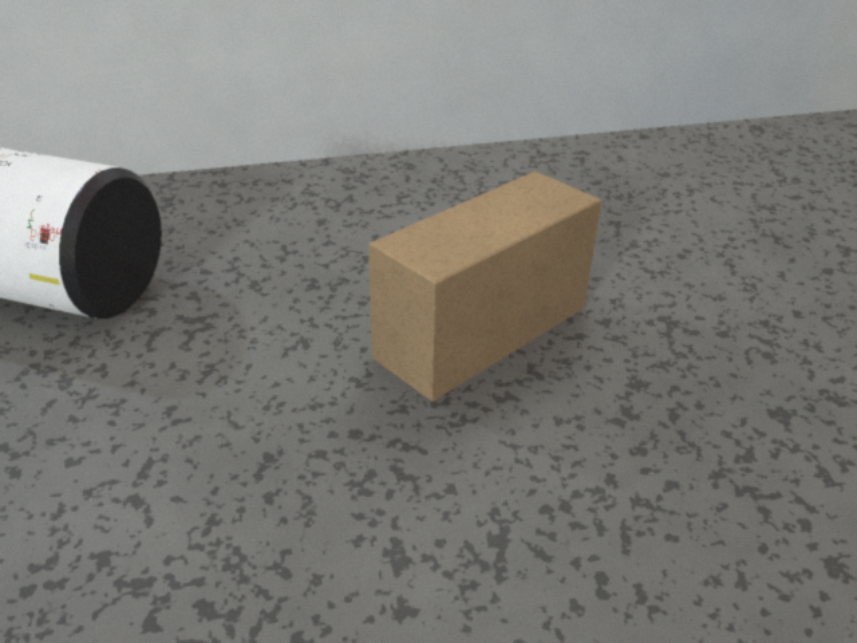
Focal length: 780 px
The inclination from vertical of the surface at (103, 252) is 0 degrees.
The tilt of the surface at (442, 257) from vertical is 90 degrees.
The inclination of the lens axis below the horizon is 36 degrees.
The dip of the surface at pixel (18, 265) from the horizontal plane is 83 degrees.
